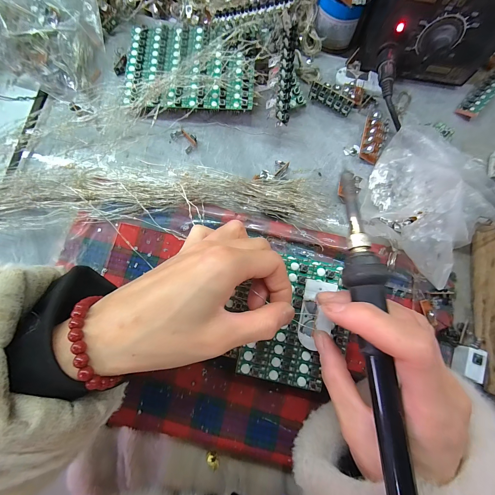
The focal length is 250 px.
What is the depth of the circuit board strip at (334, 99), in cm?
25.6
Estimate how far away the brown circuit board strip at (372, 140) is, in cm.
25.2
